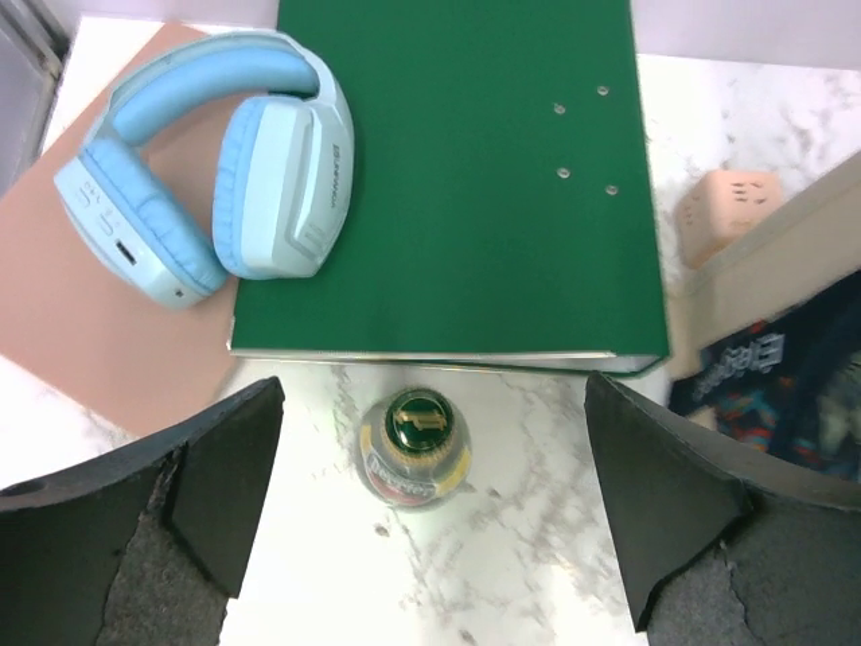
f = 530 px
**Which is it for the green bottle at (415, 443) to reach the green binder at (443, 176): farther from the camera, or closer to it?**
farther

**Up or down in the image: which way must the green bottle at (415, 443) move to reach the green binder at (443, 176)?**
up

